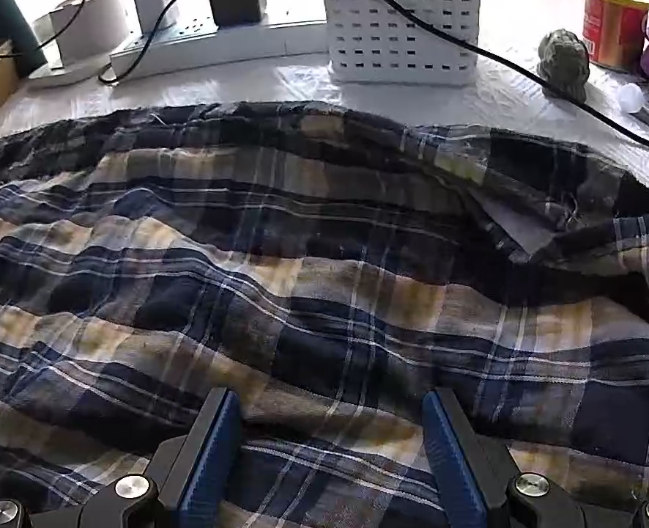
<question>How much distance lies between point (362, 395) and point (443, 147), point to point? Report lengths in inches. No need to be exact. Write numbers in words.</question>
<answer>Three inches</answer>
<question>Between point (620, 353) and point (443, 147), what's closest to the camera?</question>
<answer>Point (620, 353)</answer>
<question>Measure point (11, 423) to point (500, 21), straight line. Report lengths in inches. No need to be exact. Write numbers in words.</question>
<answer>Seventeen inches</answer>
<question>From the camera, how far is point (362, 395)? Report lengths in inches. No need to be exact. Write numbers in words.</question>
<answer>Four inches</answer>
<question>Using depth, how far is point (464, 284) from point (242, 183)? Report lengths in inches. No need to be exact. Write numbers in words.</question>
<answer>Three inches</answer>
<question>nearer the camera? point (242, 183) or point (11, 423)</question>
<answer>Point (11, 423)</answer>
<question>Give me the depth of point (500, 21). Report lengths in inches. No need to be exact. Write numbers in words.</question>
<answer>Fourteen inches</answer>
